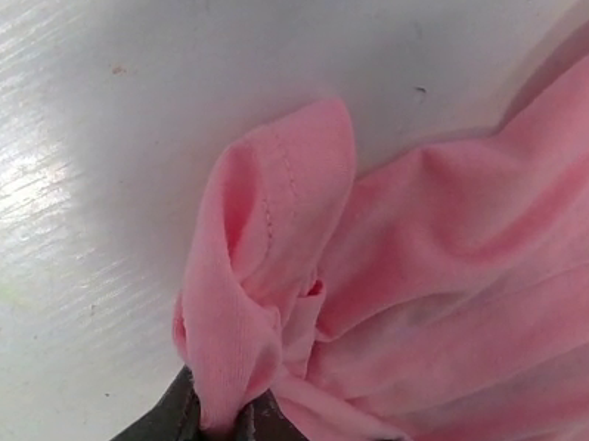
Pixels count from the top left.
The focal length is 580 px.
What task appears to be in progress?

Handling a cloth, possibly to fold it.

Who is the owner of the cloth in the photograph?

The photograph cannot show this.

whats the distance to the fabric at [263, 247] from the gripper fingers
[cm] Round it.

Close to 4 cm.

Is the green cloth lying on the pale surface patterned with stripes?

The cloth is not green with stripes; it is plain pink.

